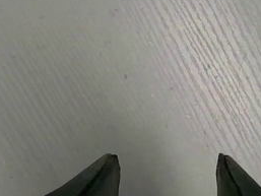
Q1. what depth is the surface at (x=180, y=143) at
Give it in millimeters. Roughly is fine.
A1. 254 millimetres.

Q2. What is the direct line distance between the surface at (x=99, y=150) and the surface at (x=69, y=67), in millimeters? Roughly is fine.
A2. 56 millimetres.

Q3. what depth is the surface at (x=69, y=67) at
Give it in millimeters. Roughly is fine.
A3. 262 millimetres.

